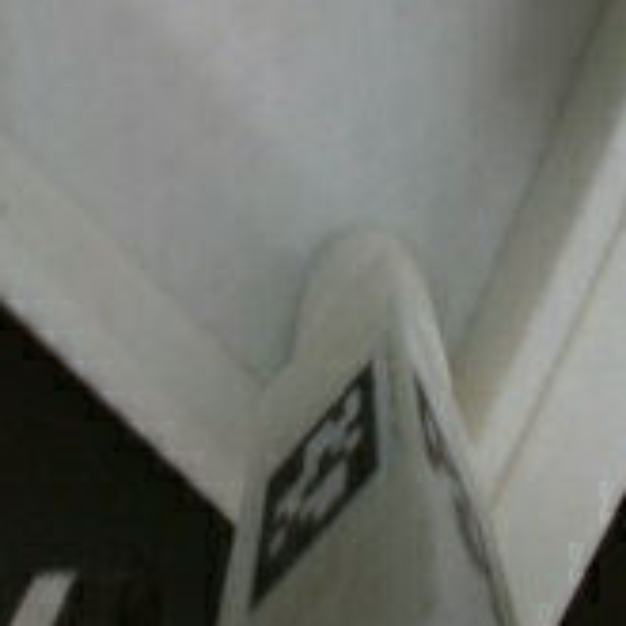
the point at column 294, row 612 depth (metres):
0.069
the point at column 578, row 157 depth (metres):
0.116
the point at column 586, row 20 depth (metres):
0.126
the point at column 47, row 1 depth (metres):
0.133
the point at column 305, row 70 depth (metres):
0.132
the point at column 161, row 290 depth (metres):
0.143
true distance the point at column 305, row 70 to the point at column 47, row 339 (metres):
0.061
